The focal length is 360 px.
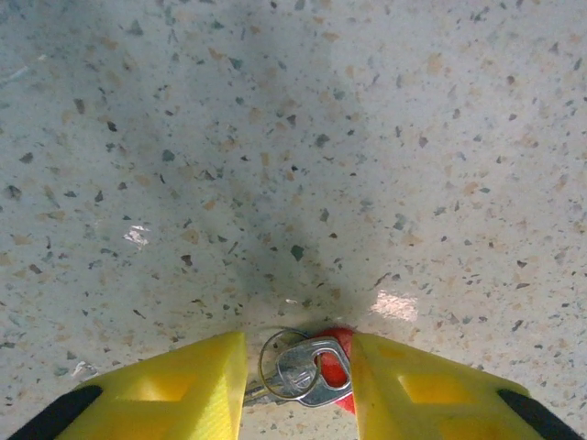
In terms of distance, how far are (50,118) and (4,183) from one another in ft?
0.063

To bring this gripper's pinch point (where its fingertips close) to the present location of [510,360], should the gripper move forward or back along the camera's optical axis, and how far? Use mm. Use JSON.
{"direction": "forward", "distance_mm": 20}

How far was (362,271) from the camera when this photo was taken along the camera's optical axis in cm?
9.6

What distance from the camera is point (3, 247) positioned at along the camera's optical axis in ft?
0.277

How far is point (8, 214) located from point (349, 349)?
0.305 ft

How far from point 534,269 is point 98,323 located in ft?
0.398

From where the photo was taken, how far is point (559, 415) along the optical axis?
12.4 centimetres

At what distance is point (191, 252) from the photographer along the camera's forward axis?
89 mm

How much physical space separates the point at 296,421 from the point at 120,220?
0.082m

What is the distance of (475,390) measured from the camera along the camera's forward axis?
62 millimetres

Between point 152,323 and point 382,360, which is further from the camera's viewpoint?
point 152,323

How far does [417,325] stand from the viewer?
104 millimetres

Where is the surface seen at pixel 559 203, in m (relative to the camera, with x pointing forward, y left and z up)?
(0.093, -0.070, 0.004)

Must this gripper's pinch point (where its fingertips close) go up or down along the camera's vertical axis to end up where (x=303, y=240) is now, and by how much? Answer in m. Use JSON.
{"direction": "up", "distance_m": 0.029}

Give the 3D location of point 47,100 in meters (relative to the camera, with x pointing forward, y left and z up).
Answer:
(0.074, 0.051, 0.025)

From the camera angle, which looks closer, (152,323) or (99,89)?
(99,89)

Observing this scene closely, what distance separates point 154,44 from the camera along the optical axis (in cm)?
7.2

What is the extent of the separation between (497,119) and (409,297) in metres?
0.051

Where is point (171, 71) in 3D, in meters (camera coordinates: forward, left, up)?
(0.074, 0.025, 0.031)

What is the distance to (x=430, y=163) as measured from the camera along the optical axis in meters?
0.086

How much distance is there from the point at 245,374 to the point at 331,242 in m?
0.041

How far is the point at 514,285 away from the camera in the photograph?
0.102 metres

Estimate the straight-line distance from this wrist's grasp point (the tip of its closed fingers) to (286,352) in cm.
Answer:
1.0

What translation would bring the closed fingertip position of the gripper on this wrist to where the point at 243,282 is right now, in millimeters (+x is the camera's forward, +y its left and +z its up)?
(0, 14, 18)
